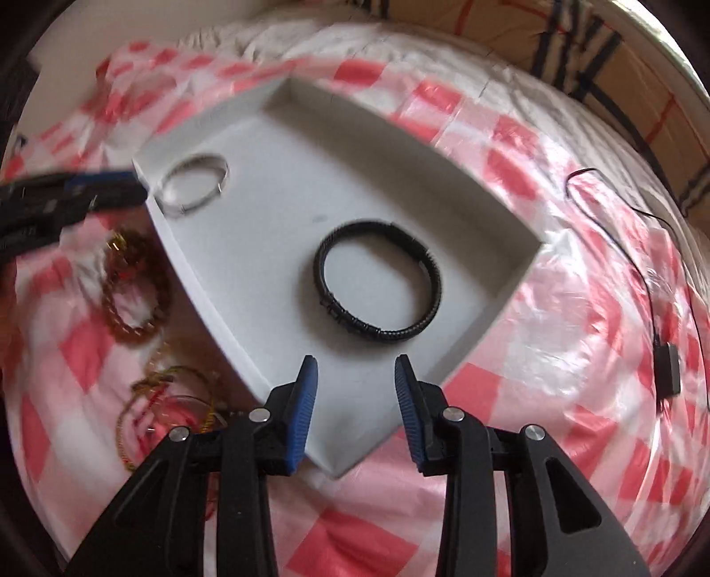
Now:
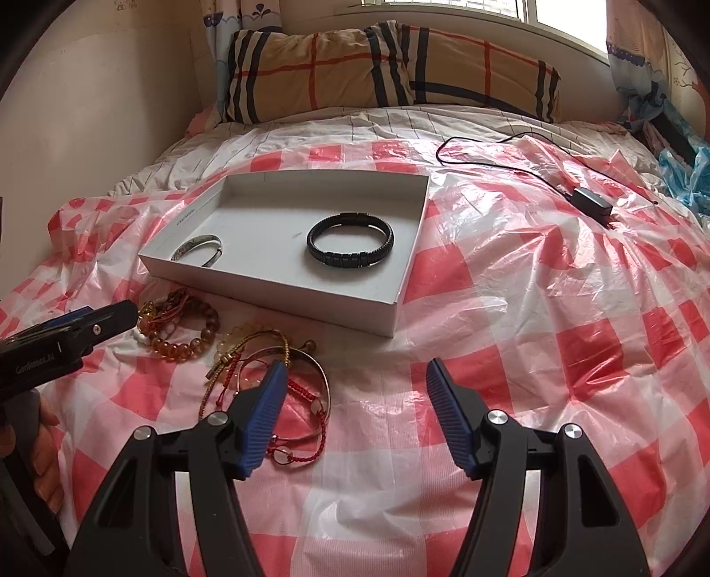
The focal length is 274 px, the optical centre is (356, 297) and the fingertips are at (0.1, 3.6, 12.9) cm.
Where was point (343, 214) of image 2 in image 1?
[394, 227]
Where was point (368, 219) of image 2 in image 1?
[422, 255]
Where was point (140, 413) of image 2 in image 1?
[77, 376]
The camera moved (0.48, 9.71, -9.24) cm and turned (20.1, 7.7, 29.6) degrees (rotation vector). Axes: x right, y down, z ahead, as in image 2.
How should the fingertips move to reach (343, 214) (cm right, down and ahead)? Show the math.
In image 1: (394, 227)
Lens distortion: small
Without the rotation = (394, 227) rotated by (-20.1, -7.7, -29.6) degrees = (344, 321)
Parallax in y = 321 - 214 = 107 px
Pixels from centre = 321 - 297 = 24 px
Depth = (focal length * move down - pixels from centre * move ahead) / parallax = (274 * 9.71 - 24 * (-9.24)) / 107 = (2660.54 - (-221.76)) / 107 = 2882.3 / 107 = 26.9 cm
Right of the camera: about -1.3 cm
Down from the camera: about -8.4 cm
Offset = (right, down, depth) - fingertips = (-1.3, -8.4, 26.9) - (0.1, 3.6, 12.9) = (-1.4, -12.0, 14.0) cm
Between the fingers? no
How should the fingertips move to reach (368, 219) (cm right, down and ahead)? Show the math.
In image 1: (422, 255)
Lens distortion: small
Without the rotation = (422, 255) rotated by (-20.1, -7.7, -29.6) degrees = (381, 331)
Parallax in y = 331 - 219 = 112 px
Pixels from centre = 331 - 297 = 34 px
Depth = (focal length * move down - pixels from centre * move ahead) / parallax = (274 * 9.71 - 34 * (-9.24)) / 112 = (2660.54 - (-314.16)) / 112 = 2974.7 / 112 = 26.6 cm
Right of the camera: about 1.2 cm
Down from the camera: about -7.8 cm
Offset = (right, down, depth) - fingertips = (1.2, -7.8, 26.6) - (0.1, 3.6, 12.9) = (1.1, -11.4, 13.7) cm
Between the fingers? no
